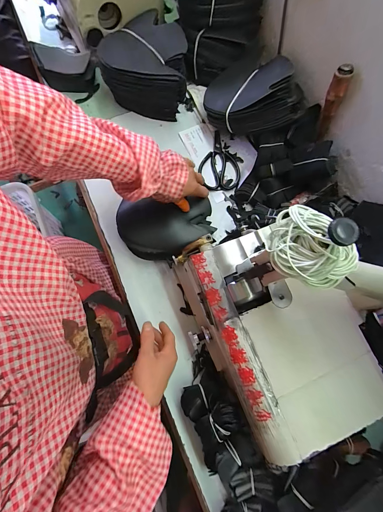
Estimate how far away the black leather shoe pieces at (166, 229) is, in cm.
52.9
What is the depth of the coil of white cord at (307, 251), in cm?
22.9
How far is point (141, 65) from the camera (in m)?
0.544
